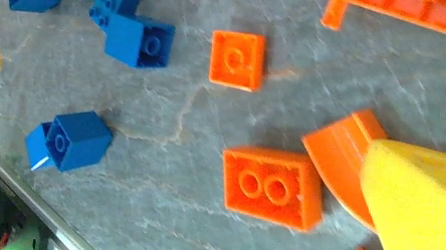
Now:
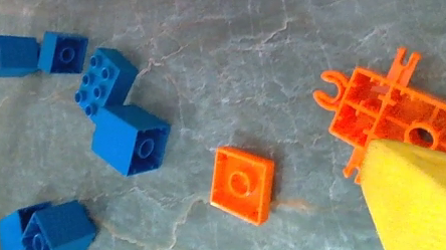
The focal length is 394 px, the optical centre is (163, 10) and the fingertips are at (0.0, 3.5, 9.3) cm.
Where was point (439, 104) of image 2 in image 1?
out of view
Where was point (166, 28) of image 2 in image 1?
out of view
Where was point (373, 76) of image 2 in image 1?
out of view
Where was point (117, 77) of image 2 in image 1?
out of view
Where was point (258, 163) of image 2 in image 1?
[250, 37]
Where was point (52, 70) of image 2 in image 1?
out of view
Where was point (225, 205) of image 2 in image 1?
[222, 80]
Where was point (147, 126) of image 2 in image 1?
[152, 23]
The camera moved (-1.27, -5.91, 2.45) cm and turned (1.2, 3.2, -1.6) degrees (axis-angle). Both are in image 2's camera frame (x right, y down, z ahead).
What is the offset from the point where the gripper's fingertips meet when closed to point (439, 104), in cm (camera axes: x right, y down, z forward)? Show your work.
Same point in image 1: out of view, so can't triangulate
Depth ≈ 14.9 cm
Right of the camera ≈ 10.6 cm
Down from the camera ≈ 3.6 cm
Offset = (right, down, depth) − fingertips = (10.6, 3.6, 14.9) − (0.0, 3.5, 9.3) = (10.6, 0.1, 5.6) cm
Is that point where the fingertips would close? no
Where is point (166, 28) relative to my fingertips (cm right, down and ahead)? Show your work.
Same point in image 1: out of view, so can't triangulate
Depth ≈ 27.8 cm
Right of the camera = (x − centre x) × depth ÷ focal length = (166 − 163) × 27.8 ÷ 394 = 0.2 cm
Down from the camera = (y − centre y) × depth ÷ focal length = (28 − 10) × 27.8 ÷ 394 = 1.3 cm
Offset = (right, down, depth) − fingertips = (0.2, 1.3, 27.8) − (0.0, 3.5, 9.3) = (0.2, -2.2, 18.5) cm
Is that point where the fingertips would close? no
